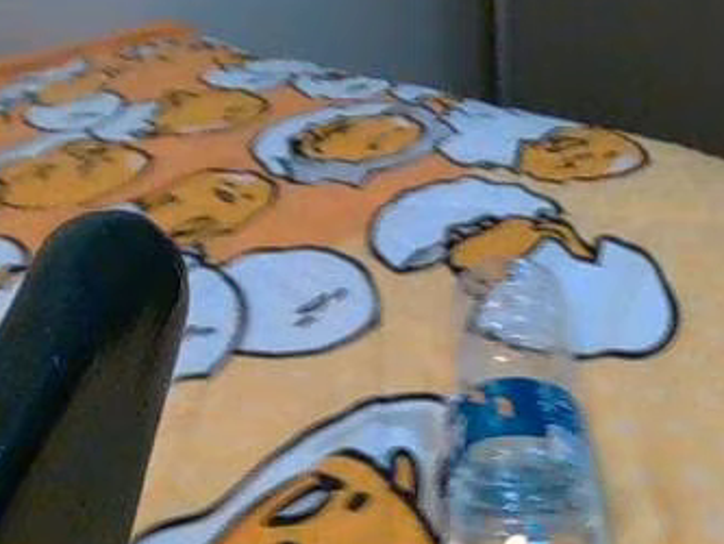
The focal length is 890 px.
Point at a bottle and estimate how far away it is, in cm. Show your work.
Pixel: (527, 536)
Opposite edges: (446, 475), (598, 475)
Span in pixels = 598 - 446 = 152 px
True span ~ 6.0 cm
Distance from the camera = focal length * true span / span in pixels = 890 * 6.0 / 152 = 35.1 cm
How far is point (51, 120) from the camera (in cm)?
95.5
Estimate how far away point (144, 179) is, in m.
0.769
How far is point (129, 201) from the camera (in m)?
0.726
